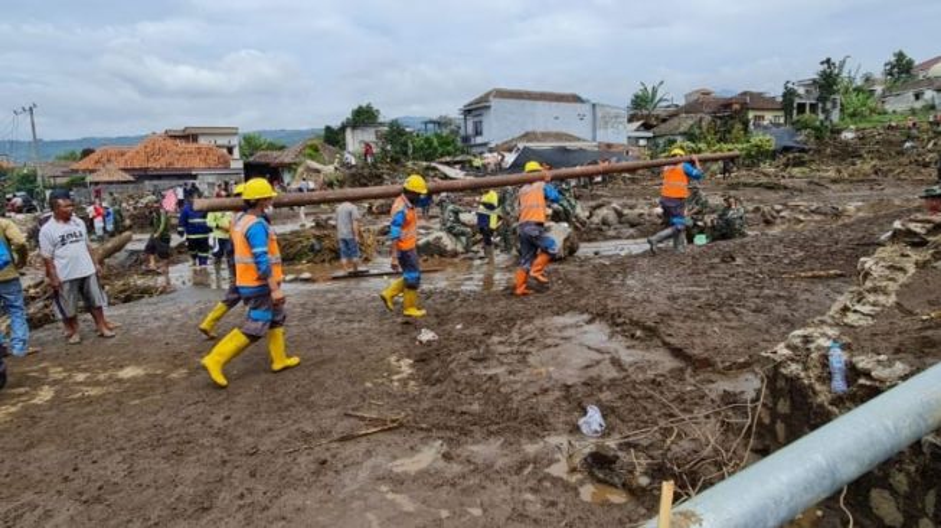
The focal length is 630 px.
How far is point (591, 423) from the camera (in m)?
3.990
